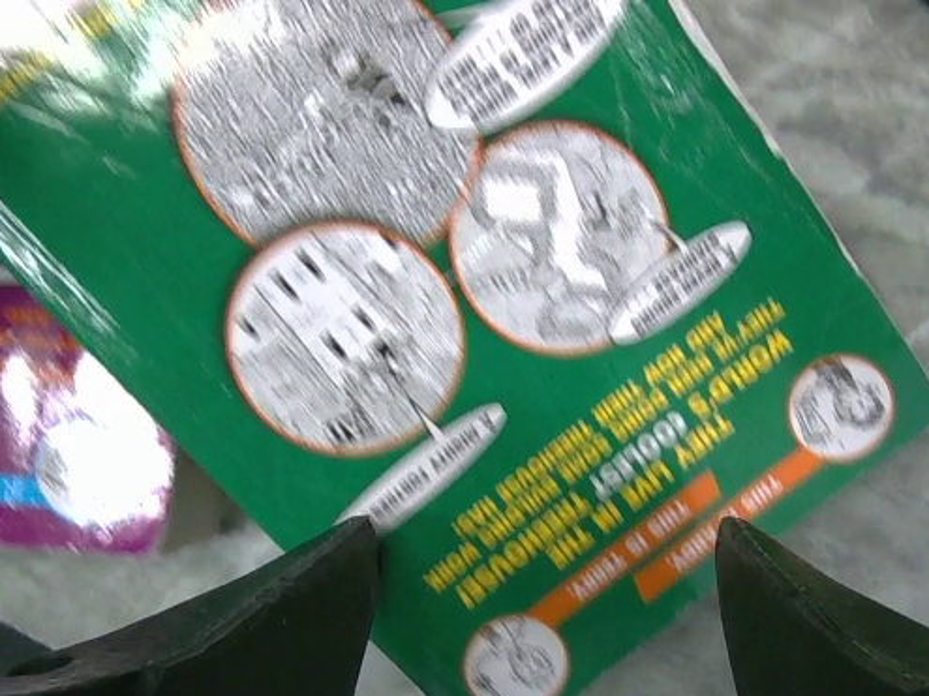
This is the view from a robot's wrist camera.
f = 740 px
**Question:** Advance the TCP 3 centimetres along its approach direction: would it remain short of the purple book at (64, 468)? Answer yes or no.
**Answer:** No.

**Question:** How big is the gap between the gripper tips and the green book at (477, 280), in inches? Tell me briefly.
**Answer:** Distance from the claw tips to the green book at (477, 280) is estimated at 2 inches.

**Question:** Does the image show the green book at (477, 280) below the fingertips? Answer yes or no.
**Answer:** No.

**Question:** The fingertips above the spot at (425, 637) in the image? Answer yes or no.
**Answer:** Yes.

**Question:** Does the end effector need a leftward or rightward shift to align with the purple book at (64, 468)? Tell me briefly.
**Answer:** To line up with the purple book at (64, 468), the gripper must shift left.

